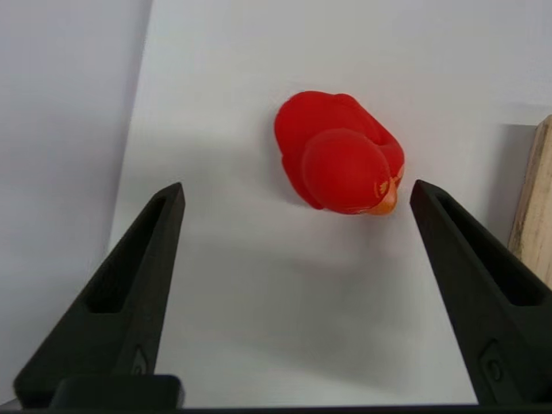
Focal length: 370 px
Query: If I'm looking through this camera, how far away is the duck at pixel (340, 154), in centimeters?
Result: 11.7cm
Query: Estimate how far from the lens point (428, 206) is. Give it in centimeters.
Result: 10.9cm
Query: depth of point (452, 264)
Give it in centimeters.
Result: 9.5cm
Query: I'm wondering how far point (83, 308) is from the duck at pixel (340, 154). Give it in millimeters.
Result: 82mm
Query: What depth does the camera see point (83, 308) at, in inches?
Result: 2.9in
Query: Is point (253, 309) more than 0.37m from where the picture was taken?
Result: Nope
